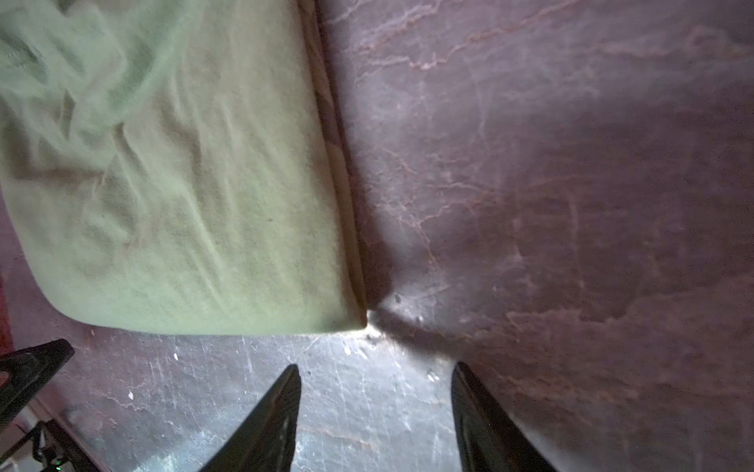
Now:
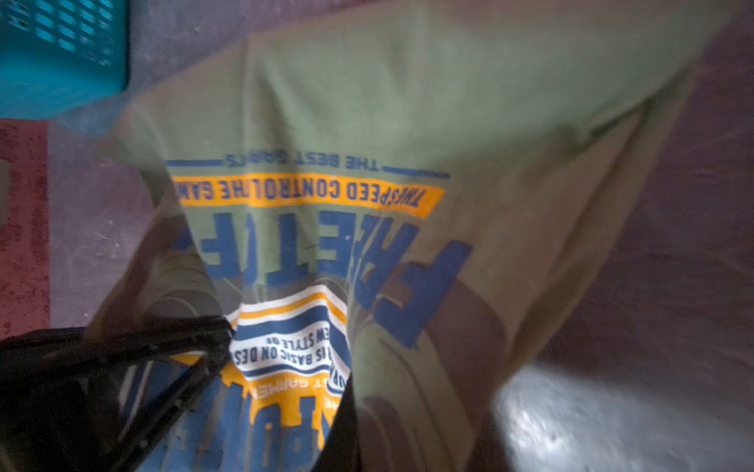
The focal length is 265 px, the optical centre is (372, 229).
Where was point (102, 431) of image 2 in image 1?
moved
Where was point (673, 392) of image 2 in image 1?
[552, 123]
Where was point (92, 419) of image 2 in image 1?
moved
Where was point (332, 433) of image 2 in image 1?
on the gripper
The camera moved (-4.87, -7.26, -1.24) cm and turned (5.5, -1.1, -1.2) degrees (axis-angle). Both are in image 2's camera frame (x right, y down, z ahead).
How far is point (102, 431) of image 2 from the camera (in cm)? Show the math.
Match in image 1: it moved, so can't triangulate
Depth ≈ 11.1 cm
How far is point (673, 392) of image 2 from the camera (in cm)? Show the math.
Match in image 1: (552, 123)
Lens distortion: small, but non-square pixels can throw off triangulation
Depth ≈ 9.0 cm
